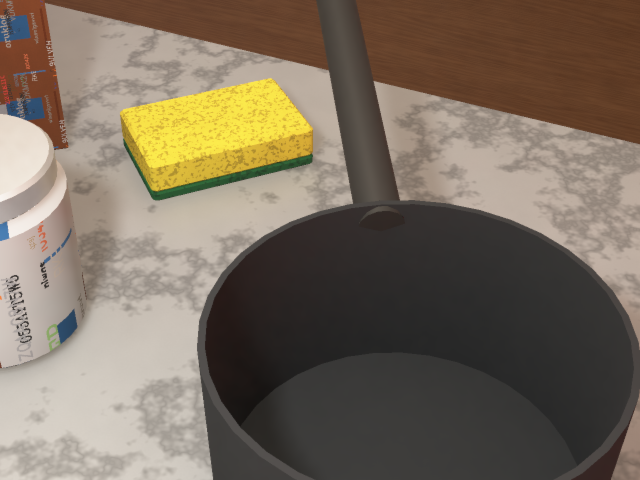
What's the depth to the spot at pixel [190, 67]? ~753 millimeters.
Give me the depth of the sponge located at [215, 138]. ~635 millimeters.
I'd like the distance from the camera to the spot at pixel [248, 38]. ~2421 millimeters.
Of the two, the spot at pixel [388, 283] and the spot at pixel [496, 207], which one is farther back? The spot at pixel [496, 207].
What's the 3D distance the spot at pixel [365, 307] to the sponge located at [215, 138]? ~179 millimeters.
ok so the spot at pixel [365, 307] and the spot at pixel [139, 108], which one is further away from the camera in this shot The spot at pixel [139, 108].
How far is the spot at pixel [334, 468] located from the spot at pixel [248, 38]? ~2037 millimeters.
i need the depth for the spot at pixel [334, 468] ~471 millimeters.
